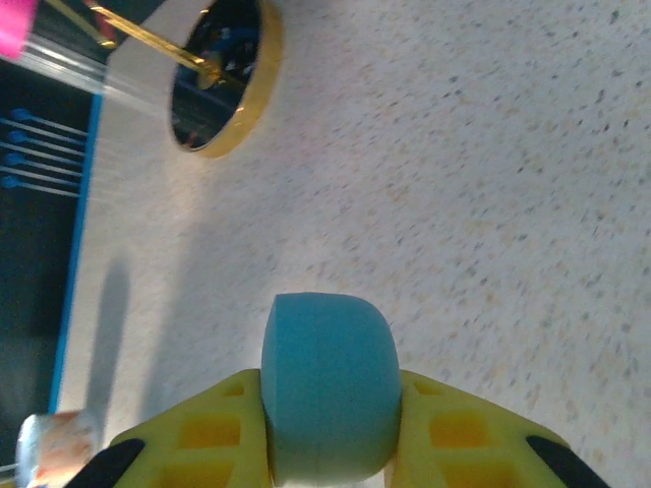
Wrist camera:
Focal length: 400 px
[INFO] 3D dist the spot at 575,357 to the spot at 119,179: 557 millimetres.
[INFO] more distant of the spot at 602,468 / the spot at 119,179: The spot at 119,179.
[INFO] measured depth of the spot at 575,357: 161 millimetres.
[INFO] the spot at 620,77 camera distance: 164 millimetres.
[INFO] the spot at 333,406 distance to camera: 72 millimetres.
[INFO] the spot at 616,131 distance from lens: 162 millimetres.
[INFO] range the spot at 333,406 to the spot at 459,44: 214 millimetres.
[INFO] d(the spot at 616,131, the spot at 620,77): 23 millimetres.
